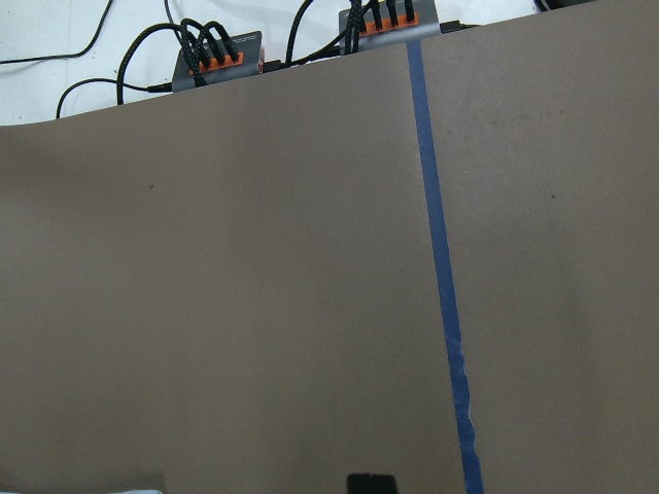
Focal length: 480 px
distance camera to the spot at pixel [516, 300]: 303 mm
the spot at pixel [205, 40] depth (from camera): 482 mm
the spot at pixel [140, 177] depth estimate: 383 mm
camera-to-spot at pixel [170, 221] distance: 369 mm
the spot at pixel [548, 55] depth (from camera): 333 mm
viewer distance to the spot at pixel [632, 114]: 313 mm
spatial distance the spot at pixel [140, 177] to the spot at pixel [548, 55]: 319 mm
